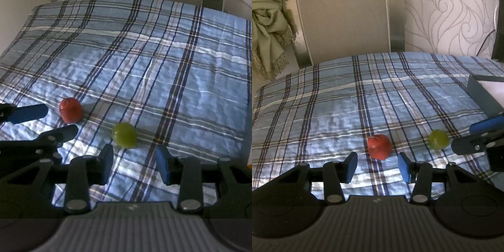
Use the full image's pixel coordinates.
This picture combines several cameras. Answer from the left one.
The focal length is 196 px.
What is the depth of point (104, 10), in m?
0.385
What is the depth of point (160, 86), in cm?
25.9
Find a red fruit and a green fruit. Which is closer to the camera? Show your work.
Red fruit: pixel (71, 109), depth ≈ 22.4 cm
Green fruit: pixel (124, 135), depth ≈ 19.8 cm
Depths: 19.8 < 22.4
Closer: green fruit
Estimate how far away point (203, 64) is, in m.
0.277
